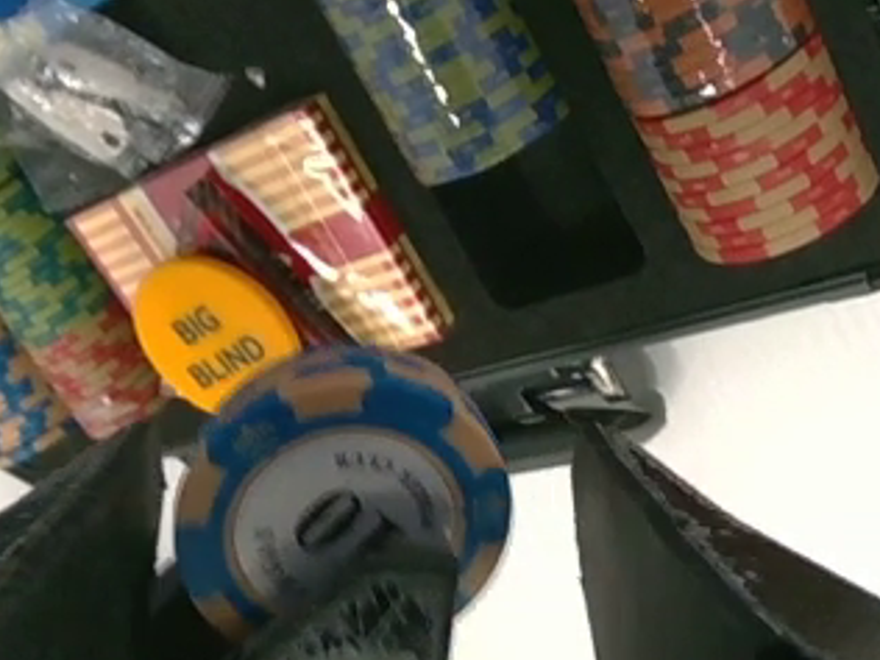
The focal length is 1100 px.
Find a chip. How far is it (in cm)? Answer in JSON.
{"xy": [352, 449], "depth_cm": 12.3}
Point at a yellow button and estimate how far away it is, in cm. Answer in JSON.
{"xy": [210, 324], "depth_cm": 27.6}
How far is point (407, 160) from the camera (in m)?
0.237
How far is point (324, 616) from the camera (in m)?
0.121
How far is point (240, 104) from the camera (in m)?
0.264
